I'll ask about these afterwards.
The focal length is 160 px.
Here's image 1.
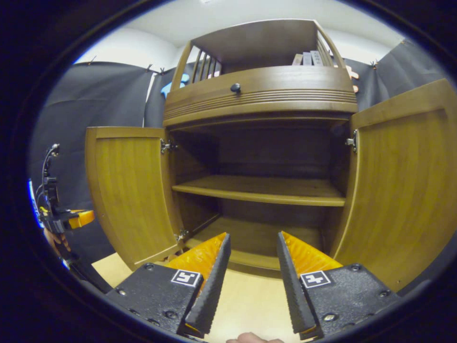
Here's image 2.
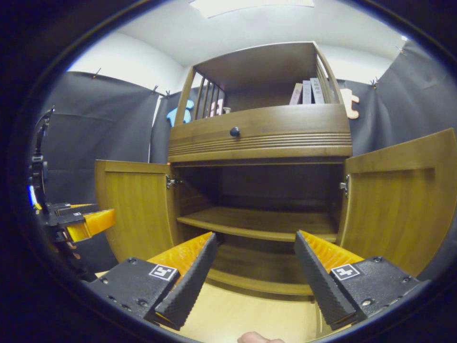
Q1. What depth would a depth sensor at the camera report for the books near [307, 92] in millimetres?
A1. 519

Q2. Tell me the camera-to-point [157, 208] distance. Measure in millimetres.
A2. 451

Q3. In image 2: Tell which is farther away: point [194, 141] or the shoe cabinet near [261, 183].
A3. shoe cabinet near [261, 183]

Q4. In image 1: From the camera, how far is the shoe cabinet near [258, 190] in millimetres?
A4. 414

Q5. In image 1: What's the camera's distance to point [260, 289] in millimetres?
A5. 375

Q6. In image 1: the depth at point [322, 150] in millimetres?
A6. 499

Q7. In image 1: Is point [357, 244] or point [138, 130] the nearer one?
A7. point [357, 244]

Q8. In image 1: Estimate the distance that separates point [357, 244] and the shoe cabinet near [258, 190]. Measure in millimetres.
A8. 300

